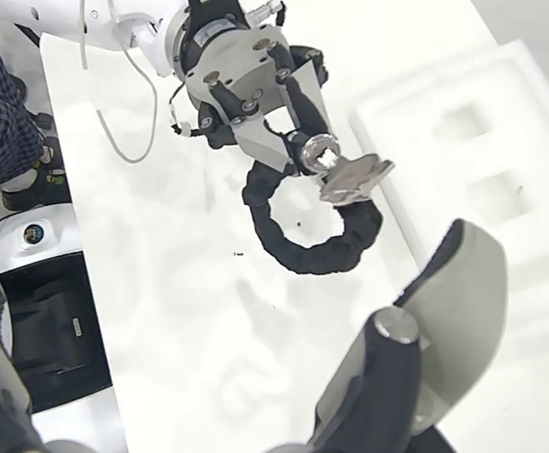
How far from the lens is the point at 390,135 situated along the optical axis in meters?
0.49

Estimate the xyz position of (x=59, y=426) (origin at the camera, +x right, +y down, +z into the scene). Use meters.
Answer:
(-0.438, 0.414, 0.751)

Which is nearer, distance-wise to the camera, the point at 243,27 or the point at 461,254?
the point at 461,254

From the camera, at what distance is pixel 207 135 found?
256 mm

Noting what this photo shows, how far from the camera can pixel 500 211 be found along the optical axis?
48.0cm

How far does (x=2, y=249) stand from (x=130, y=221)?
18.41 inches

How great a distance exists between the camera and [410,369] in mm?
79

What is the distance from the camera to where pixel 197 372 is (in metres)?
0.50

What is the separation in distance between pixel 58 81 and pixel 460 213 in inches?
23.60

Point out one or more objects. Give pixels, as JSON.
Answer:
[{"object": "black sleeved cable", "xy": [315, 257]}]

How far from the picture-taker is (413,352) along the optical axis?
8.1 cm

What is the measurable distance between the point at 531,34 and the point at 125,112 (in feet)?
3.94

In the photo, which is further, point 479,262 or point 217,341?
point 217,341

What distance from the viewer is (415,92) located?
1.632 feet

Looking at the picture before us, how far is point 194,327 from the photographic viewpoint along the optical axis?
50.6 centimetres

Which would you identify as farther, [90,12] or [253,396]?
[253,396]

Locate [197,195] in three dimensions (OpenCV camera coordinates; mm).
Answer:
(-107, -41, 533)

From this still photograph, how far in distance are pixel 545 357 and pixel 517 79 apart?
312 millimetres
